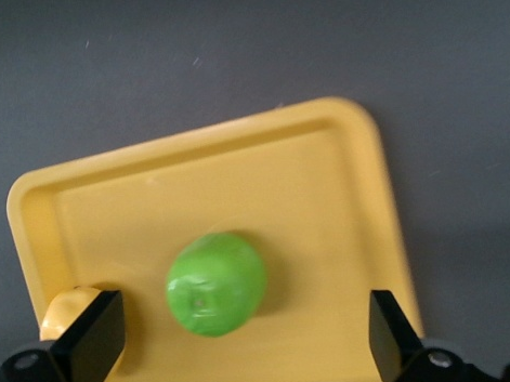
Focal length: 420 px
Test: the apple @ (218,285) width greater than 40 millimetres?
Yes.
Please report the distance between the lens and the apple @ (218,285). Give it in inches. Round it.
11 inches.
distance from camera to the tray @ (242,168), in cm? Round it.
35 centimetres.
